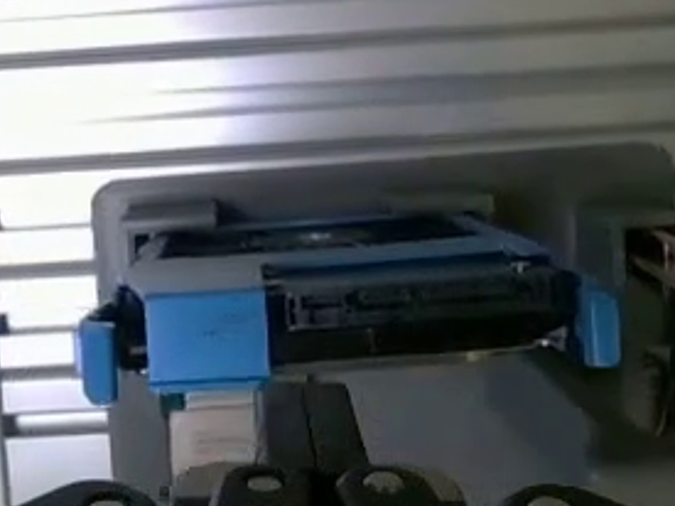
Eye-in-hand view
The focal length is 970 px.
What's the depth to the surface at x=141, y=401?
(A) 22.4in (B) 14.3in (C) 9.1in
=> B
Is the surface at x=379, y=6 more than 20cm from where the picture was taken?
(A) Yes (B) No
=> A
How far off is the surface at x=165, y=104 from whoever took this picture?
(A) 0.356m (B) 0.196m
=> A
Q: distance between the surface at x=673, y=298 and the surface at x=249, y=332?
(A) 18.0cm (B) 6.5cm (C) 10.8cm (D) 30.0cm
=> A
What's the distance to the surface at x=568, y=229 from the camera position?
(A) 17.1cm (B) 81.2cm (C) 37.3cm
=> C
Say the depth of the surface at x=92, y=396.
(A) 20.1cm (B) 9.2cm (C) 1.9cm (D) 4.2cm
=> A
